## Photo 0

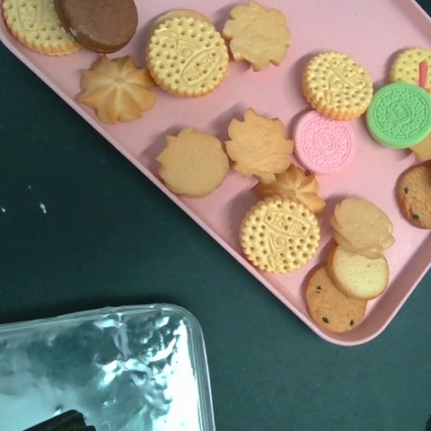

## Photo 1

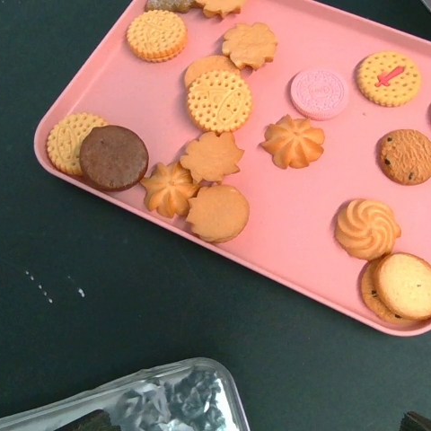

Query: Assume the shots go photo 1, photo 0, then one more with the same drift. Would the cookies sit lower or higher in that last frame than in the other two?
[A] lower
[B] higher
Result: A
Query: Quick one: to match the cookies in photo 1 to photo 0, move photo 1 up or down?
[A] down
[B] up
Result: A
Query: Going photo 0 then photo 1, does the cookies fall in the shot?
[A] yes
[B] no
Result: B
